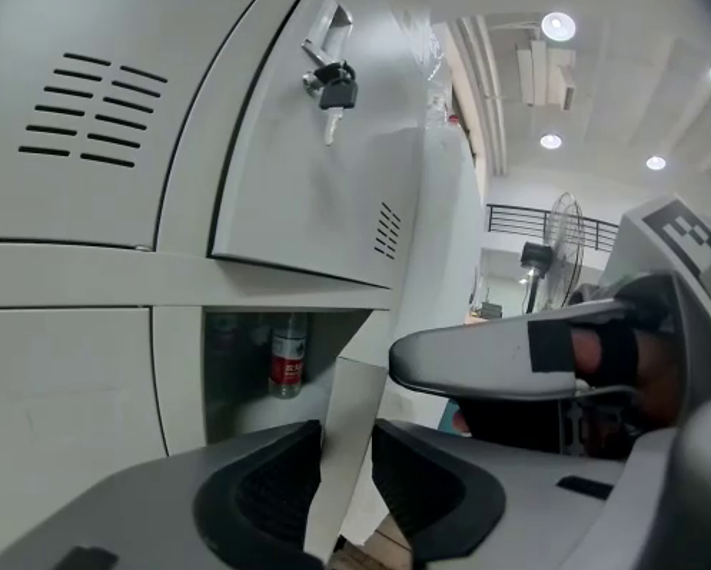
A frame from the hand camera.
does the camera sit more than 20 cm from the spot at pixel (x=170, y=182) nope
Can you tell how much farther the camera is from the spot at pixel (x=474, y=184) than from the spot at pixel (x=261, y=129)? 36.7 cm
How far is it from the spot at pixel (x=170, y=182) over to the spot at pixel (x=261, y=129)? 6.4 cm
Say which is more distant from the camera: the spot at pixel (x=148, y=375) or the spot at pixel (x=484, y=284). the spot at pixel (x=484, y=284)
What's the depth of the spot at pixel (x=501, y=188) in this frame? 519.5 cm
